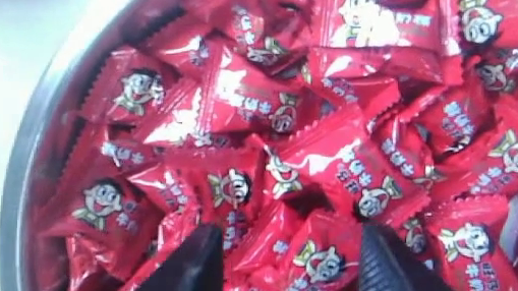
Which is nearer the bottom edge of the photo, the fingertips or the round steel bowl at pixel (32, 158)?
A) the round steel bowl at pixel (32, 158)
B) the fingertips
B)
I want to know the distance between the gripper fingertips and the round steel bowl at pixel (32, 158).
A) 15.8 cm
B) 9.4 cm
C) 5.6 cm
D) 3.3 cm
B)
